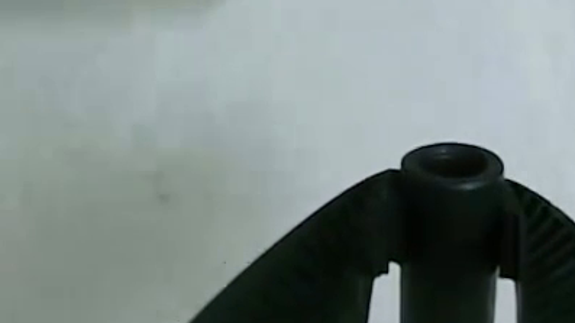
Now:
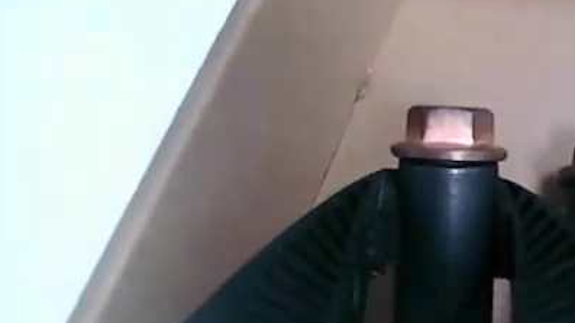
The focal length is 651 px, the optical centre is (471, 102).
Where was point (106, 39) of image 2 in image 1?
out of view
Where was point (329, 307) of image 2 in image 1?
on the gripper
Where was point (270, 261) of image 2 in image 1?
on the gripper
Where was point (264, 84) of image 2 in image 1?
out of view
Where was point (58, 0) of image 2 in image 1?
out of view
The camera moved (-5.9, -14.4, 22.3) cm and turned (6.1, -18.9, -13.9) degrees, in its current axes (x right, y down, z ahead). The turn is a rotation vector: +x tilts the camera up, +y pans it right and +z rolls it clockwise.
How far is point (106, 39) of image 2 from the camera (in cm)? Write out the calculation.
Same point in image 1: out of view, so can't triangulate
Estimated depth ≈ 19.0 cm
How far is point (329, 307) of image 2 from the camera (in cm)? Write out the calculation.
Same point in image 1: it moves with the camera, so can't triangulate
Estimated depth ≈ 9.4 cm
